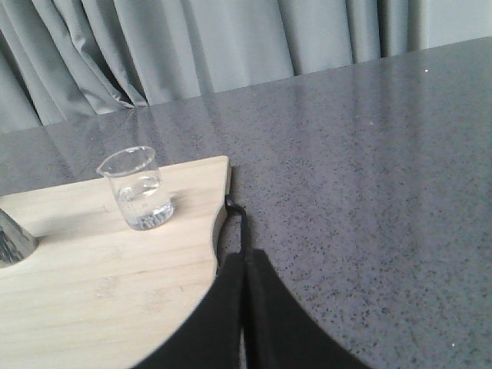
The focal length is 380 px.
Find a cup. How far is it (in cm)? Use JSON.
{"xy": [146, 200], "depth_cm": 33.2}
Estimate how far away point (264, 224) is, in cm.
34.4
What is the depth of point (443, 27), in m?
0.68
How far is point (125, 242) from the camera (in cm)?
33.3
